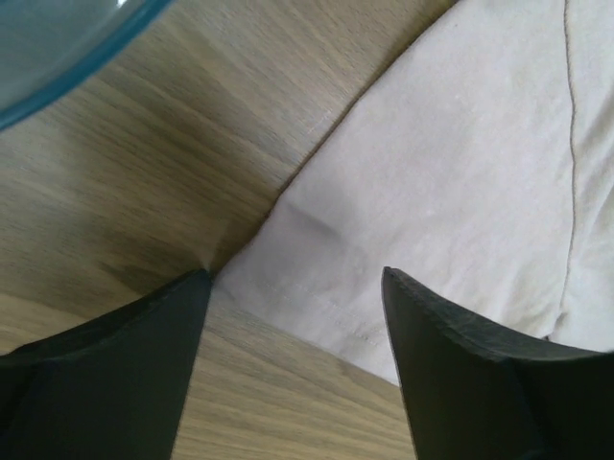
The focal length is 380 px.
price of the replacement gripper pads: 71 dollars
(1) Straight-line distance, the spot at column 365, row 173 to the spot at column 252, row 425? (in centimeters) Number only.
Solution: 14.0
(2) Between the point at column 460, row 172 and the spot at column 344, row 281, how far is it? (in centimeters) Number only.
Solution: 7.4
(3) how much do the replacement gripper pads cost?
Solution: 71 dollars
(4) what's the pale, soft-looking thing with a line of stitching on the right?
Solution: it's a piece of light beige cloth, possibly a garment.
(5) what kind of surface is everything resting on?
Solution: a brown wood-grain surface
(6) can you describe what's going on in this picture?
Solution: a pale beige piece of fabric with a visible seam lies on a wood-grain surface, with two dark gripper fingers near its corner. part of a rounded blue-grey object shows in the top left.
